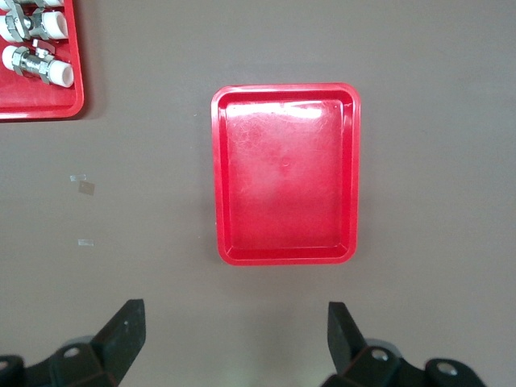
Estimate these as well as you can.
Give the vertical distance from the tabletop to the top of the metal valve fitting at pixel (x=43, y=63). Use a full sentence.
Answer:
The top of the metal valve fitting at pixel (x=43, y=63) is 5.0 cm above the tabletop.
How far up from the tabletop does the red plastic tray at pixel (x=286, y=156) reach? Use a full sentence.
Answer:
As it sits, the red plastic tray at pixel (x=286, y=156) is 3.2 cm tall.
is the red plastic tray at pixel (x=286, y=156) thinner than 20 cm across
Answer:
no
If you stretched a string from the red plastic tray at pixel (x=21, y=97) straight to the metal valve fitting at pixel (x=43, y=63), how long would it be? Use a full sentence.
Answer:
Between the red plastic tray at pixel (x=21, y=97) and the metal valve fitting at pixel (x=43, y=63), the distance is 10.3 cm.
